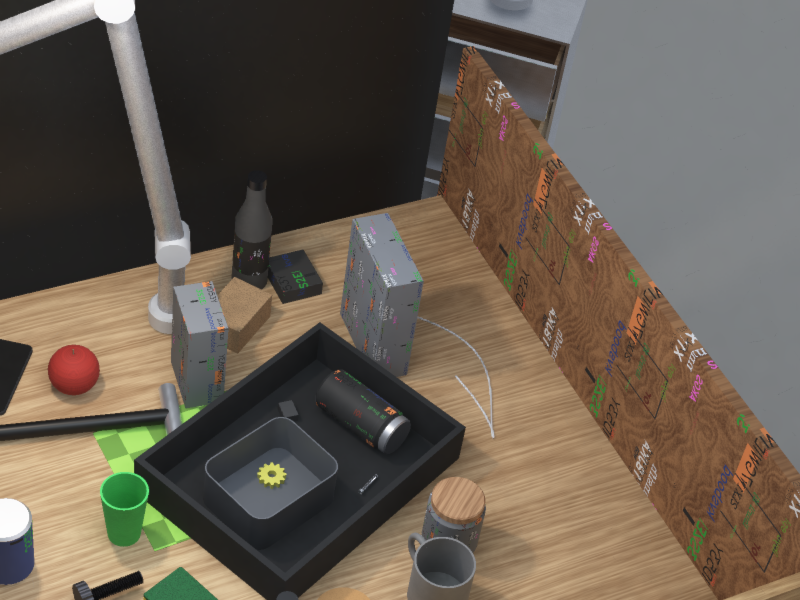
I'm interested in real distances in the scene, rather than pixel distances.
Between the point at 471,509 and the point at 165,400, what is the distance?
0.516m

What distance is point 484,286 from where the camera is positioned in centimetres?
299.4

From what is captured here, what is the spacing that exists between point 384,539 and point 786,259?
6.641ft

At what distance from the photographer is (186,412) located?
2.723 metres

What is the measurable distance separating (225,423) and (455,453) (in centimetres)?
35.5

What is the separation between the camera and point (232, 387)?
2.670 meters

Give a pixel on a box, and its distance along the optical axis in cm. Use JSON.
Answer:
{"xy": [198, 343], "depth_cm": 262.9}

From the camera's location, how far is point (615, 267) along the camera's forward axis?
8.643ft

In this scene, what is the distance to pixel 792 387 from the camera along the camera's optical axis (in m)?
4.016

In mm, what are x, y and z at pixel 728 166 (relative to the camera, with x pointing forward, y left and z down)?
(4540, -846, -344)

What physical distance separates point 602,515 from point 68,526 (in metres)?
0.797

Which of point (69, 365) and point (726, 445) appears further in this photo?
point (69, 365)

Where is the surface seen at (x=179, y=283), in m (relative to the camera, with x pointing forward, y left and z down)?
(2.775, 0.347, -0.026)

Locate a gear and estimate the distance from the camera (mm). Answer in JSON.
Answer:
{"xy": [271, 480], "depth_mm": 2630}

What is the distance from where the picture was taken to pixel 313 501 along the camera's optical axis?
2577 millimetres

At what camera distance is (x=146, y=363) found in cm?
278.5

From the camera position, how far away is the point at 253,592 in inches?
98.70

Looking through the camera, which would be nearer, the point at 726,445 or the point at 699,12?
the point at 726,445

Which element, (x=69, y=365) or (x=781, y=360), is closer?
(x=69, y=365)
